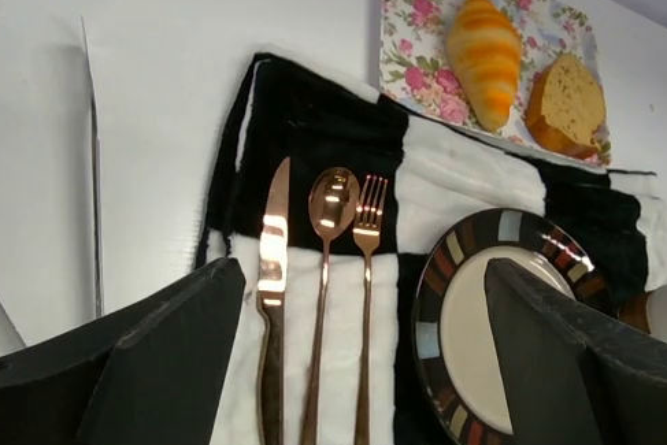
[request] Pushing the orange-yellow ridged croissant from its left side in the image, would it travel toward the edge or the middle of the photo?
A) the middle
B) the edge
[reply] B) the edge
[request] Sorting detections by x descending, would the orange-yellow ridged croissant come after or before an object sitting exactly at the image centre?
A) before
B) after
[reply] A) before
